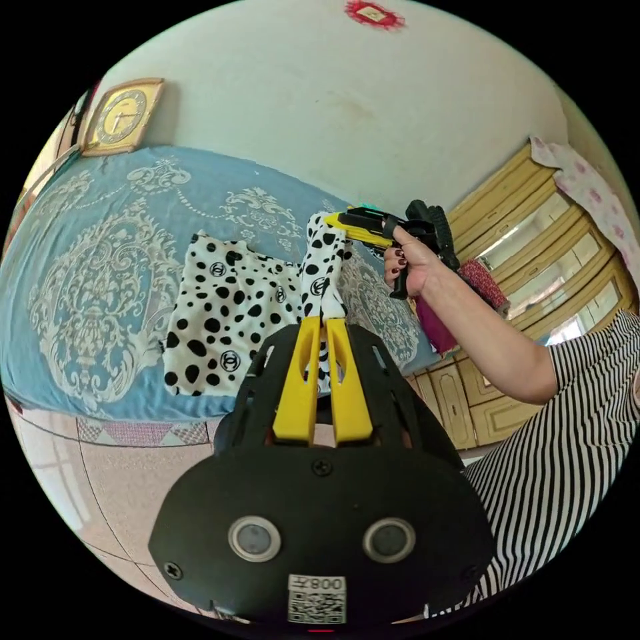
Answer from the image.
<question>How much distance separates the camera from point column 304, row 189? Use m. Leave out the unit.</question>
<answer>1.000</answer>
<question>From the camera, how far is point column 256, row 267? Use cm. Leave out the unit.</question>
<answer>49.2</answer>
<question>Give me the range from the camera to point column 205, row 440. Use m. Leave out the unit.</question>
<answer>0.769</answer>
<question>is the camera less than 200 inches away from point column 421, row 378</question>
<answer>Yes.</answer>
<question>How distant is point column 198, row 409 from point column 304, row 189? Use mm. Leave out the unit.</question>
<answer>1251</answer>
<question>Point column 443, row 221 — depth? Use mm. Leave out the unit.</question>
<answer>1136</answer>
